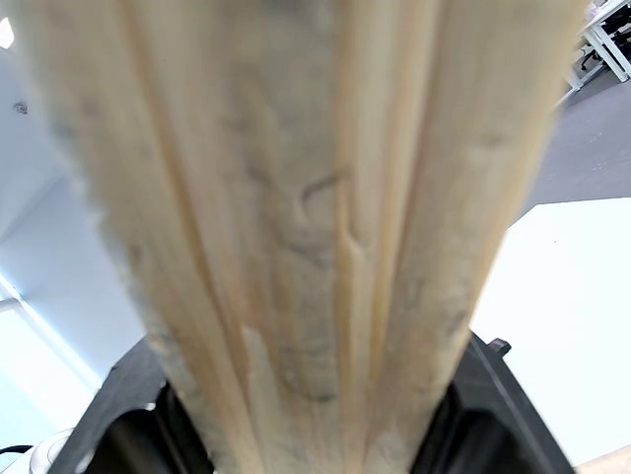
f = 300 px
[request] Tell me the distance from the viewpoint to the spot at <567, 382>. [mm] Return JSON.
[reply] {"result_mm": 313}
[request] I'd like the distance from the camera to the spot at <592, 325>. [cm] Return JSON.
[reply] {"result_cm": 34.4}
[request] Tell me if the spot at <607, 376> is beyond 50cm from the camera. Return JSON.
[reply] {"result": false}
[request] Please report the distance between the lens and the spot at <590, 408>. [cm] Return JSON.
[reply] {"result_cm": 27.6}
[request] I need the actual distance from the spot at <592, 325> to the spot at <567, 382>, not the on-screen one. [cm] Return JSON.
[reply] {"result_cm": 8.3}
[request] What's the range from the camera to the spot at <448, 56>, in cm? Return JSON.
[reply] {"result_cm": 3.7}
